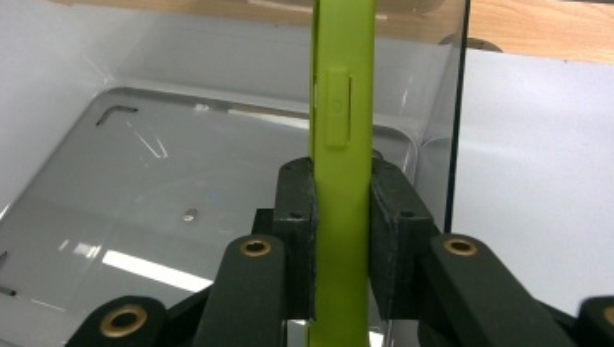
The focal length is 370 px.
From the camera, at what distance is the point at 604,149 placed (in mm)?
200

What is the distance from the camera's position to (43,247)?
0.660ft

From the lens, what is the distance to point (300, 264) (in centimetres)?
6.8

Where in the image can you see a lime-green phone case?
(339, 132)

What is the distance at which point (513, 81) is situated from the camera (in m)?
0.23

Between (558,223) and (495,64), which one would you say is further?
(495,64)

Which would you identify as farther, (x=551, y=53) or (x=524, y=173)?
(x=551, y=53)

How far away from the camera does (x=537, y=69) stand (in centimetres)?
23.5

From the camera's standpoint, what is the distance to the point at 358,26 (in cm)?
7.9

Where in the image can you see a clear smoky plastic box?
(115, 217)

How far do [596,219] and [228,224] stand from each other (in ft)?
0.60

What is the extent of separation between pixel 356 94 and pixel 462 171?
0.14 metres

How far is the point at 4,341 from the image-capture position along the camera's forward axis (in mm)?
176

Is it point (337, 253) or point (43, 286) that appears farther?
point (43, 286)

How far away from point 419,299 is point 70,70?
0.31 meters

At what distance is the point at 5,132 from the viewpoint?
0.826 feet

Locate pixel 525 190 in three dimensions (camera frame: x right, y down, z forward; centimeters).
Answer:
(11.3, 0.9, 19.2)

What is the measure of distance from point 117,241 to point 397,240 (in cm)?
17.9

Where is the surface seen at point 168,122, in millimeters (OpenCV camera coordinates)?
(-91, -34, 241)
